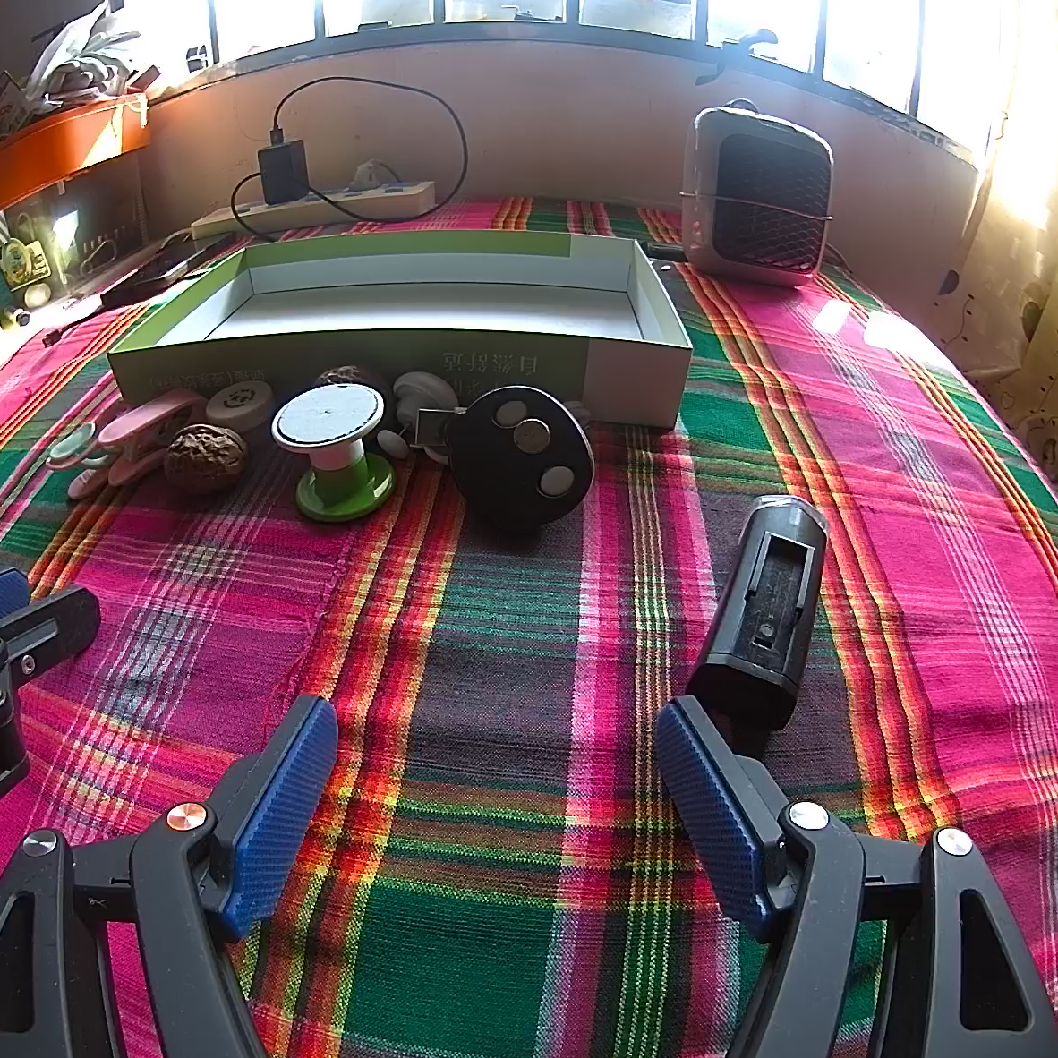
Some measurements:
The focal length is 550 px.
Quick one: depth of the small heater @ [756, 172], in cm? 26.8 centimeters from the camera.
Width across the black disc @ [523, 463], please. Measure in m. roughly 0.041 meters
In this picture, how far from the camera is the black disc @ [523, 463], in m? 0.159 meters or so.
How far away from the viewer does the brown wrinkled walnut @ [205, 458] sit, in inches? About 6.2 inches from the camera.
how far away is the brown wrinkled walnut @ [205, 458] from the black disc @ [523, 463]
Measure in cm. roughly 10.1 centimeters
